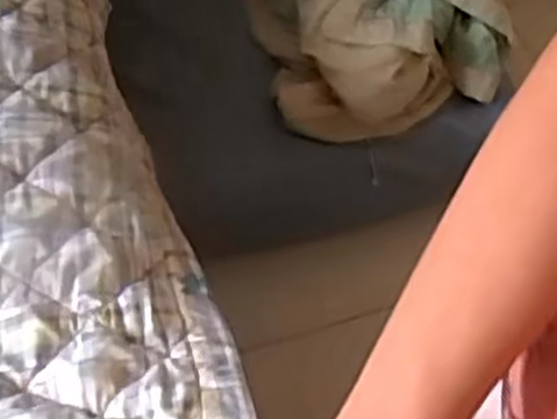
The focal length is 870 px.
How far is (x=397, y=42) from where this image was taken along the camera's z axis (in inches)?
48.78

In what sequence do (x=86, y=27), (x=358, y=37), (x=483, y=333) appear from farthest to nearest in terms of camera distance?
(x=358, y=37)
(x=86, y=27)
(x=483, y=333)

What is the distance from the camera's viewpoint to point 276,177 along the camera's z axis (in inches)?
49.58

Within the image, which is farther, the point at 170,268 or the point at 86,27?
the point at 86,27

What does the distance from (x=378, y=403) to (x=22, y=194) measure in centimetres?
52.3

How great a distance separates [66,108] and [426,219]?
61.7 cm

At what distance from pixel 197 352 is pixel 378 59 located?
2.124 feet

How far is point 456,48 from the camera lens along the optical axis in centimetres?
131.9

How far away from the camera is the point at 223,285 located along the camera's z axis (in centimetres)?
126.4

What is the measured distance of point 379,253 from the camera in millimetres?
1307

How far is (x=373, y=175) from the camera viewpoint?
1271mm

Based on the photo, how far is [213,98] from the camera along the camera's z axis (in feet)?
4.437

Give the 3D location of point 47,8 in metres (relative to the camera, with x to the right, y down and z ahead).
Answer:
(-0.255, -0.221, 0.941)

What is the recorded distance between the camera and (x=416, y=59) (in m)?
1.250

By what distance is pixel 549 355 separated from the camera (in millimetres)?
419

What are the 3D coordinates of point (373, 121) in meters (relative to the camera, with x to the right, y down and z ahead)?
(0.141, -0.131, 1.290)

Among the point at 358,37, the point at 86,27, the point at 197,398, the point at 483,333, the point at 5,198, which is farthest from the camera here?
the point at 358,37

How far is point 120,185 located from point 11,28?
0.690 ft

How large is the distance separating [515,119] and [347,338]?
0.940 m

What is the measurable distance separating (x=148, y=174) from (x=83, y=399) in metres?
0.313

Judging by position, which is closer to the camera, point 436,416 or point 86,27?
point 436,416

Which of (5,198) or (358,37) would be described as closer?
(5,198)

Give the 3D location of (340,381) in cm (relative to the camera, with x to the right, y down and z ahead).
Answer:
(8.6, 23.6, 125.8)
